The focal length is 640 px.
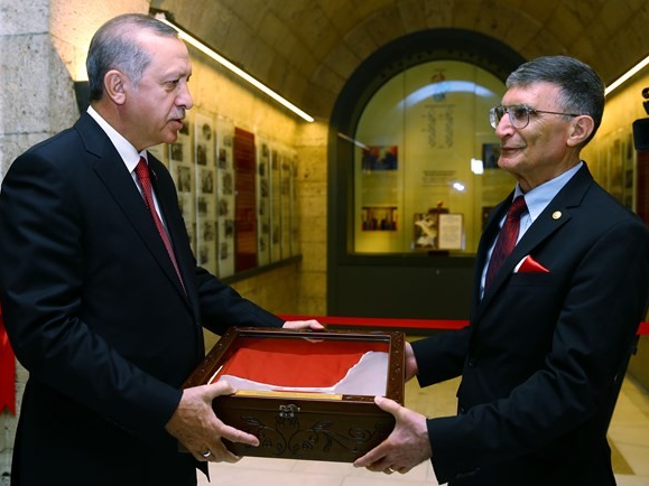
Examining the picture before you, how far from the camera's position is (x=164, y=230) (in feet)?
7.09

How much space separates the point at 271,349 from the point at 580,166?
3.92 ft

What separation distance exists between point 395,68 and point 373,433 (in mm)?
8280

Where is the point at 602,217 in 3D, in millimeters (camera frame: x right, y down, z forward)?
(792, -72, 1822)

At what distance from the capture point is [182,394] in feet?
5.80

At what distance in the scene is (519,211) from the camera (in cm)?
215

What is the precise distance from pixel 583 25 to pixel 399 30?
2642 mm

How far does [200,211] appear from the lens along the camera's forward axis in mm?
5860

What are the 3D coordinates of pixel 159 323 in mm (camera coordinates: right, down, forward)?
(-511, 248, 1988)

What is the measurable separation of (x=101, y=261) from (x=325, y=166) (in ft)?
25.0

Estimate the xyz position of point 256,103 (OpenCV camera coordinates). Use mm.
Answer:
(-784, -1600, 7347)

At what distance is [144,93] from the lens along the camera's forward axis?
2.05m

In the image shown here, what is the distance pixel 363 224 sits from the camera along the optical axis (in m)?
9.72

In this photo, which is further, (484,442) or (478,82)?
(478,82)

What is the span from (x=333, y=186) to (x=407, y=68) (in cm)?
203

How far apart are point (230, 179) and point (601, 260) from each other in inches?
205

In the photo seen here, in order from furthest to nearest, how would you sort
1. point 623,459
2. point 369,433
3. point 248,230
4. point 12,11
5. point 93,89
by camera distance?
point 248,230 → point 623,459 → point 12,11 → point 93,89 → point 369,433

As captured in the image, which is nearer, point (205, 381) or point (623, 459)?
point (205, 381)

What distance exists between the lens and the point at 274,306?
833cm

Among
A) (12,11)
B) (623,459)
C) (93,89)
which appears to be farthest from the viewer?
(623,459)

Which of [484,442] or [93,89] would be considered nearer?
[484,442]

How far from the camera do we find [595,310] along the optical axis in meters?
1.71

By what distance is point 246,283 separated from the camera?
7129 millimetres
